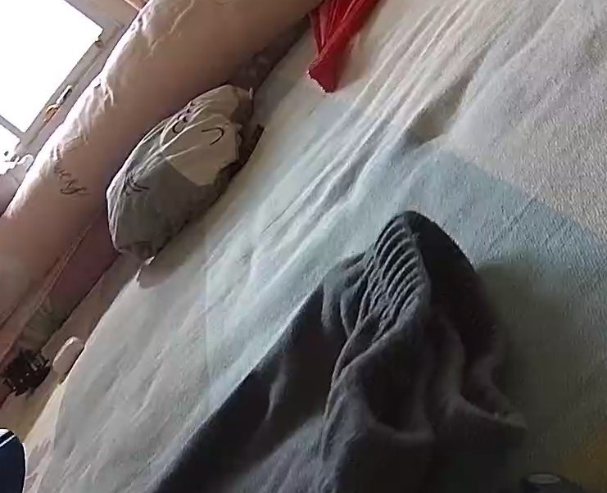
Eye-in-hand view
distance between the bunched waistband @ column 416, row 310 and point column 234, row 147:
53.1 centimetres
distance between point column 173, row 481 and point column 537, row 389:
15.9 centimetres
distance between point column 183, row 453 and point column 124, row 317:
39.4 centimetres
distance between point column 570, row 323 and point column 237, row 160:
53.4 centimetres
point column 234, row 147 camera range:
64.5 centimetres
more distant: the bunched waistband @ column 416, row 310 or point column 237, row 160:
Point column 237, row 160
